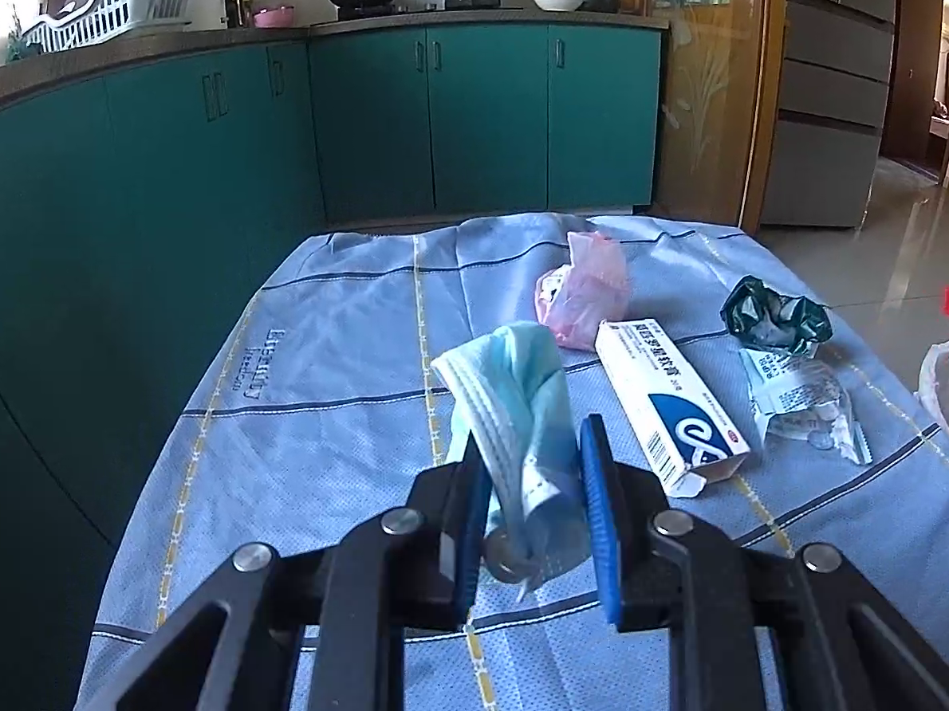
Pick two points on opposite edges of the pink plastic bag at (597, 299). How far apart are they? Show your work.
True size ≈ 6.1 cm
Endpoints: (553, 270), (623, 317)
Size in the image = √((623 - 553)² + (317 - 270)²) = 84 px
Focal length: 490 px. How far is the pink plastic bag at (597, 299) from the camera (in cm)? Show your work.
Distance from the camera = focal length · true size / size in the image = 490 · 6.1 / 84 = 35.6 cm
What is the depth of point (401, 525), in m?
0.075
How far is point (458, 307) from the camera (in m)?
0.397
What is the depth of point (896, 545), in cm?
19.0
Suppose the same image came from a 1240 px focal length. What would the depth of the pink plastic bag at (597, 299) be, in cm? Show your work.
Distance from the camera = focal length · true size / size in the image = 1240 · 6.1 / 84 = 90.0 cm
